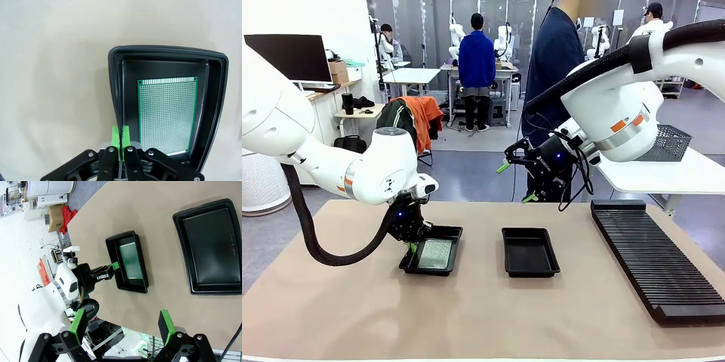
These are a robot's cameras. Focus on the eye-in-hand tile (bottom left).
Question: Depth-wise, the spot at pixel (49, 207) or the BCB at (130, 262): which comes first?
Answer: The BCB at (130, 262).

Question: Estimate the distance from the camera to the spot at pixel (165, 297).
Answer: 38.9cm.

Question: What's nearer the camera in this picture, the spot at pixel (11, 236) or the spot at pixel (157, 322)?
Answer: The spot at pixel (157, 322).

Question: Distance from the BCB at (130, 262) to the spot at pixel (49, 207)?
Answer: 264.0cm.

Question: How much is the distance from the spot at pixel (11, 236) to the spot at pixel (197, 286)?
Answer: 345.5cm.

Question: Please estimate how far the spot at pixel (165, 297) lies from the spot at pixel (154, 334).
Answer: 18.5cm.

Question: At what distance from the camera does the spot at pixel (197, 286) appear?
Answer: 29.1cm.

